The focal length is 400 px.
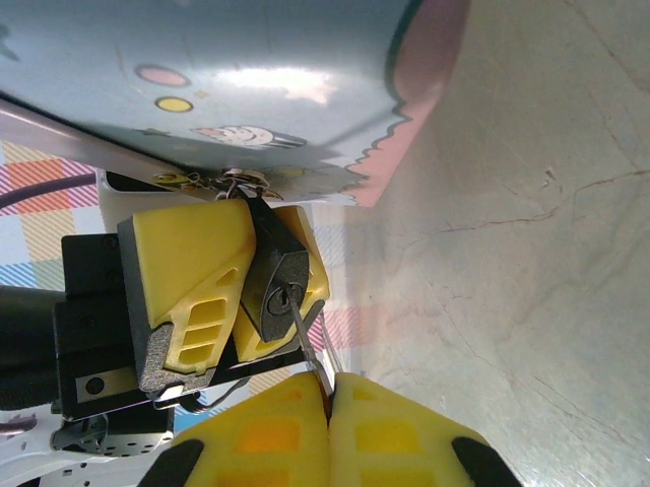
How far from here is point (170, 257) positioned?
0.102 m

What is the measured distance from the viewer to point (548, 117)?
0.101m

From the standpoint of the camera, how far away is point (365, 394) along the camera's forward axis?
78mm

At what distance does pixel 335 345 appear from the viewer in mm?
610

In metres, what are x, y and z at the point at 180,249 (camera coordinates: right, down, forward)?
(-0.036, 0.001, 0.102)

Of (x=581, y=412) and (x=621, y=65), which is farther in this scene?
(x=581, y=412)

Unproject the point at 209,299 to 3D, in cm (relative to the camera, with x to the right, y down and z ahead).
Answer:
(-3.0, 1.5, 10.7)

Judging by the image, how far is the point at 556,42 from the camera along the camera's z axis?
0.313 ft

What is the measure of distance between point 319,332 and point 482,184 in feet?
2.205

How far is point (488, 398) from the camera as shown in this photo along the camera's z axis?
152 millimetres

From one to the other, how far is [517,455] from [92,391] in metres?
0.152

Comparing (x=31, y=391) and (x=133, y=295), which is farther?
(x=31, y=391)

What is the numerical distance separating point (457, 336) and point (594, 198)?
97mm

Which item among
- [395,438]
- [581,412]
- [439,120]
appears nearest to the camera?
[395,438]

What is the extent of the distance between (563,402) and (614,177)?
0.209 ft

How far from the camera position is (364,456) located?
60 mm

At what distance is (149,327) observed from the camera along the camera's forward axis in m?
0.104

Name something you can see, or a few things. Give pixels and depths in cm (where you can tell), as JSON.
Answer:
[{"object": "key", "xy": [304, 329]}, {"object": "padlock", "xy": [276, 289], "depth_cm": 10.4}, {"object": "tin", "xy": [253, 81]}]
